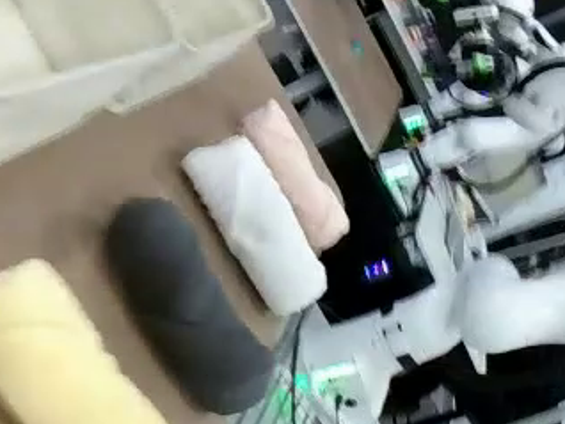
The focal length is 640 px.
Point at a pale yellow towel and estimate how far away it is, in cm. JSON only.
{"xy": [64, 387], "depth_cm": 37.4}
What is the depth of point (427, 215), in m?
2.42
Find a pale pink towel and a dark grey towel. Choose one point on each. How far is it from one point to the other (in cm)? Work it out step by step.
Pale pink towel: pixel (295, 162), depth ≈ 86.7 cm
Dark grey towel: pixel (182, 300), depth ≈ 52.7 cm
Gap in the image plane ≈ 19.1 cm
Depth gap = 86.7 − 52.7 = 34.0 cm
Total distance = √(gap in the image plane² + depth gap²) = √(19.1² + 34.0²) = 39.0 cm
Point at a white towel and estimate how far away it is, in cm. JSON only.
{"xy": [254, 215], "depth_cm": 70.1}
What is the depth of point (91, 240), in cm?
53.3
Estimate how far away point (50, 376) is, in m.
0.37
